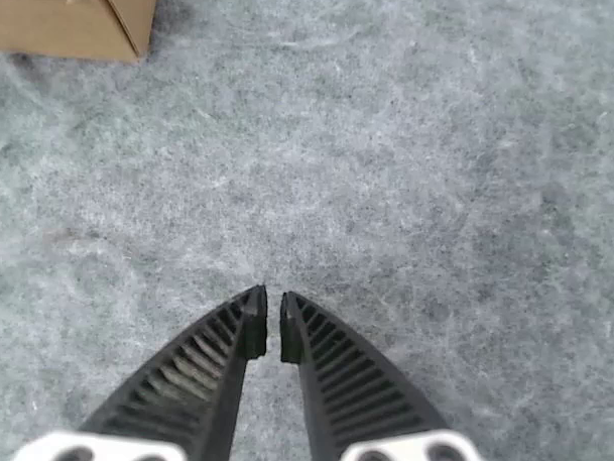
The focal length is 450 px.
Pixel 140,271 or pixel 165,25: which one is nearer the camera? Of pixel 140,271 and pixel 165,25, the shallower in depth is pixel 140,271.
Estimate the true distance between pixel 140,271 and pixel 282,186. [meters] Roughly is fine. The direct distance between pixel 140,271 and pixel 282,186 works out to 0.05 metres.
What's the range from the camera to pixel 442,285? [meters] Roughly is fine. From the lens, pixel 442,285 is about 0.14 metres away.
Guess how far pixel 282,186 is from the lens. [meters] Roughly is fine. The estimated depth of pixel 282,186 from the camera is 0.15 metres.
So how far away from us is pixel 96,352 in this picture? [meters] Roughly is fine. Pixel 96,352 lies at roughly 0.14 metres from the camera.
distance from camera to pixel 461,45? [meters] Roughly is fine. Relative to the camera, pixel 461,45 sits at a depth of 0.16 metres.
